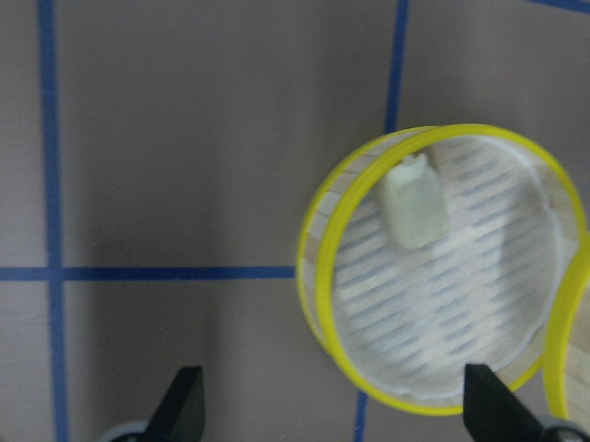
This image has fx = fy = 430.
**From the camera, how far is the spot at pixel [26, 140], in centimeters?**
Its depth is about 27.4 cm.

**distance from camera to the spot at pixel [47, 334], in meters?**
The depth is 0.299 m.

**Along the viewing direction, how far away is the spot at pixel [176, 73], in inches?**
11.4 in.

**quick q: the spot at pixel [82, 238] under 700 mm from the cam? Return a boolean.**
True

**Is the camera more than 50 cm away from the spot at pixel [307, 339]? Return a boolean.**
False

